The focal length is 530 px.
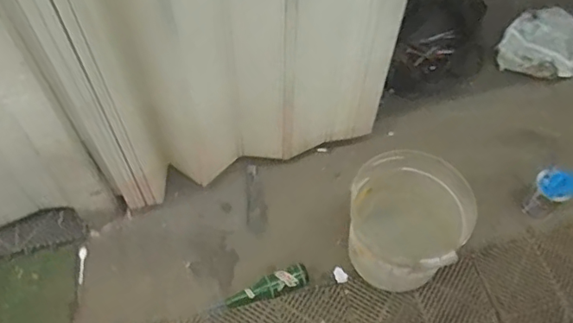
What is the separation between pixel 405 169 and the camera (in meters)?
1.49

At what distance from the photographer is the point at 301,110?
1.53m

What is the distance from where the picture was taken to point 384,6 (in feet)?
4.17

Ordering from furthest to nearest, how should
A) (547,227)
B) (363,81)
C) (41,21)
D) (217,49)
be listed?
(547,227) > (363,81) > (217,49) > (41,21)

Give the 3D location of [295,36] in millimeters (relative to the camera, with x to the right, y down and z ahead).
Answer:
(21, -301, 1283)

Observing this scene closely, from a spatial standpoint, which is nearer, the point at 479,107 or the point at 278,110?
the point at 278,110

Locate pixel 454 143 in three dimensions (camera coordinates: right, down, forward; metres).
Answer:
(0.571, -0.060, 1.814)

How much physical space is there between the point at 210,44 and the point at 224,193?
0.49 m

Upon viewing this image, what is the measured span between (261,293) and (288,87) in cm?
58.5

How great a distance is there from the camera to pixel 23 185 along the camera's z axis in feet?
4.61

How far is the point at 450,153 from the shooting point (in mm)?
1802

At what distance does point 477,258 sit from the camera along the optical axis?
5.276 ft

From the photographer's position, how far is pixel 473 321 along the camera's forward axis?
152.4cm

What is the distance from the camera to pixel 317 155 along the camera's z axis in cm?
176.1

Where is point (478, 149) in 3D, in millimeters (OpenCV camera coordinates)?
(648, -39, 1800)

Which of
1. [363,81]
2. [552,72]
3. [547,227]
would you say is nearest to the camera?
[363,81]

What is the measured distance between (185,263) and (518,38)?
4.796 ft

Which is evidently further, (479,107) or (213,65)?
(479,107)

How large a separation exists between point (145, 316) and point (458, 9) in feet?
5.05

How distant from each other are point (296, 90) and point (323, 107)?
12.8cm

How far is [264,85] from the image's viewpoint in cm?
141.5

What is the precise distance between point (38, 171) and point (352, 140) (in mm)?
952

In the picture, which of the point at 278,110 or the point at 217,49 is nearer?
the point at 217,49
